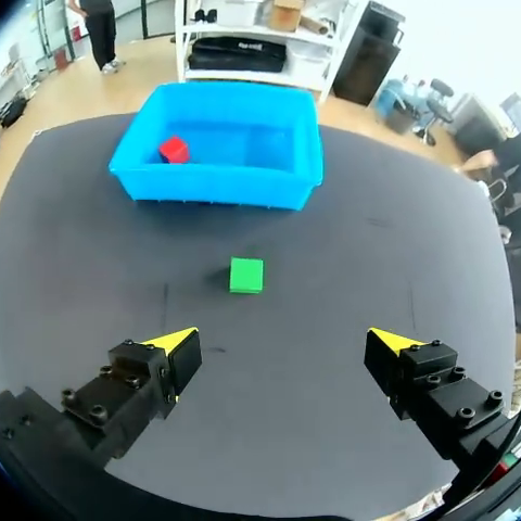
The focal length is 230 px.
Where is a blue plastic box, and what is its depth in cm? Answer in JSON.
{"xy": [251, 135], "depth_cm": 30.5}
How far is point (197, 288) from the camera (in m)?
0.224
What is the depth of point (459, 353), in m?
0.267
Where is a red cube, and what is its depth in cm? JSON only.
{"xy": [174, 151], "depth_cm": 23.6}
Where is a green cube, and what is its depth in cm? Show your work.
Position in the image: (245, 270)
Endpoints: (246, 258), (246, 292)
Apparent size = 292 - 258 = 34 px
True size ≈ 3.2 cm
Depth = focal length · true size / apparent size = 230 · 3.2 / 34 = 21.6 cm
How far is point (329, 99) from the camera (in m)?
1.576
